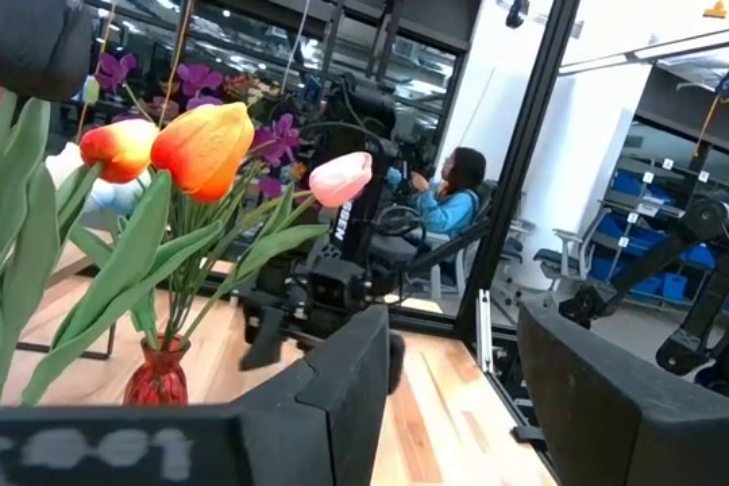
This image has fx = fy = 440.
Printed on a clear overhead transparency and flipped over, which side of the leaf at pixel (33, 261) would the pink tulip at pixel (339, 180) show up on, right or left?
left

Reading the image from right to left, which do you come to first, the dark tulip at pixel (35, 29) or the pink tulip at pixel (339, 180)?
the pink tulip

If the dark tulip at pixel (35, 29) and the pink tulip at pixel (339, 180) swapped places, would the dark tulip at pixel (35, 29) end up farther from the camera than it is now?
yes

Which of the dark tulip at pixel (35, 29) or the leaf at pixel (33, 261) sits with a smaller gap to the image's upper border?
the dark tulip

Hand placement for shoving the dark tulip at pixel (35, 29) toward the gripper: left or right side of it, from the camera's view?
left

